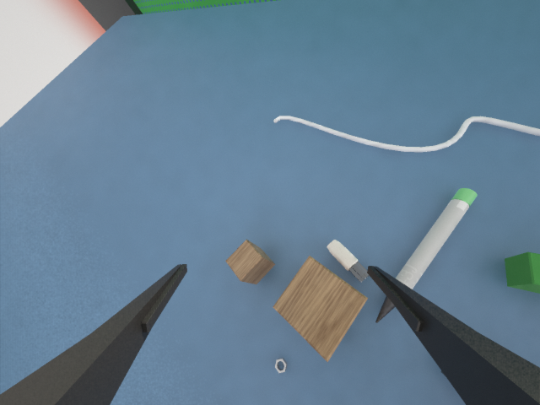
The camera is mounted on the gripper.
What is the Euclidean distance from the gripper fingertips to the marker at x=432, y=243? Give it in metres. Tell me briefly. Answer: That's about 0.152 m.
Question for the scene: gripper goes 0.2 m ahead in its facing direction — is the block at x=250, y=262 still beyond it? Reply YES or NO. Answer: NO.
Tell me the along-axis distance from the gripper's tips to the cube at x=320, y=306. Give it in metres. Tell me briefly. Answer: Roughly 0.026 m ahead of the tips.
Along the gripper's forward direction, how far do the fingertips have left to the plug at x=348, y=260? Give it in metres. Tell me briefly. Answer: Something like 0.072 m.
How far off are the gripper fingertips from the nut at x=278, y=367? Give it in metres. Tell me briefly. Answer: The fingertips are 0.134 m from the nut at x=278, y=367.
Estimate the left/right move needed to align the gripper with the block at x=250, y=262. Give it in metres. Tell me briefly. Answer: Best guess: 0.022 m to the left.
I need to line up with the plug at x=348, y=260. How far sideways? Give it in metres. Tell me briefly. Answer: Best guess: 0.072 m to the right.
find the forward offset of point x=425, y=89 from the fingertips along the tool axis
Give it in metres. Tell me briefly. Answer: Approximately 0.184 m.
